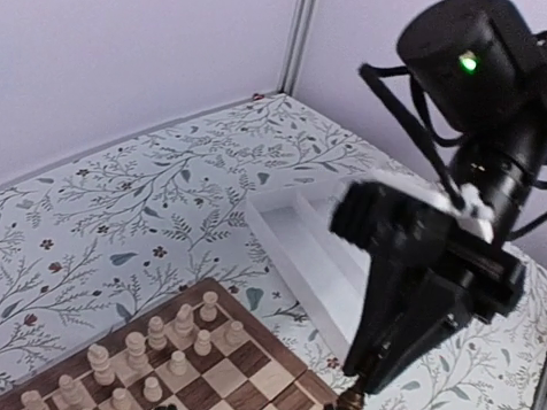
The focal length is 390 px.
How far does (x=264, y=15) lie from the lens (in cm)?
72.8

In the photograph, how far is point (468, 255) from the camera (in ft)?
0.600

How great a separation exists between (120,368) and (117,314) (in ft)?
0.260

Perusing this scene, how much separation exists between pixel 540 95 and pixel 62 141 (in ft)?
1.975

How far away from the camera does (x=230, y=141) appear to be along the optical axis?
0.663 meters

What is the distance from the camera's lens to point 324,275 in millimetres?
476

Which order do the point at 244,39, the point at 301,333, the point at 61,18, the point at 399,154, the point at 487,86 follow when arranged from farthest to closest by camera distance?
the point at 399,154, the point at 244,39, the point at 61,18, the point at 301,333, the point at 487,86

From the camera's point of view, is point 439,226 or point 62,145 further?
point 62,145

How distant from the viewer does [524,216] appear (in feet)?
2.139

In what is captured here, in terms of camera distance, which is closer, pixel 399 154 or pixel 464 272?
pixel 464 272

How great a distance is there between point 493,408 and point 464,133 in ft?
1.162

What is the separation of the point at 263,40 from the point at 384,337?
704 millimetres

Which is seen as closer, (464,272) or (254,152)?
(464,272)

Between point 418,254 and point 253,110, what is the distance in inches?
26.26

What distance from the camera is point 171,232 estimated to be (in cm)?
47.8

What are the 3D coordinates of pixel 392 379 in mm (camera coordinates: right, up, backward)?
(68, -97, -200)

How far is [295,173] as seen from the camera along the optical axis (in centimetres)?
62.9

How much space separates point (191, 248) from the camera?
46.5cm

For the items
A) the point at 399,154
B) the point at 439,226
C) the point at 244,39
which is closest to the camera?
the point at 439,226

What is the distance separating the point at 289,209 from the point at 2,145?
42.7 centimetres

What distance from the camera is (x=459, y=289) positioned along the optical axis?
0.586 feet

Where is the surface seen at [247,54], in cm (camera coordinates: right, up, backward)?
(-5.0, 30.7, -76.0)

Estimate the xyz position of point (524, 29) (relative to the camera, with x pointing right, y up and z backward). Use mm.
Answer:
(133, 93, -165)
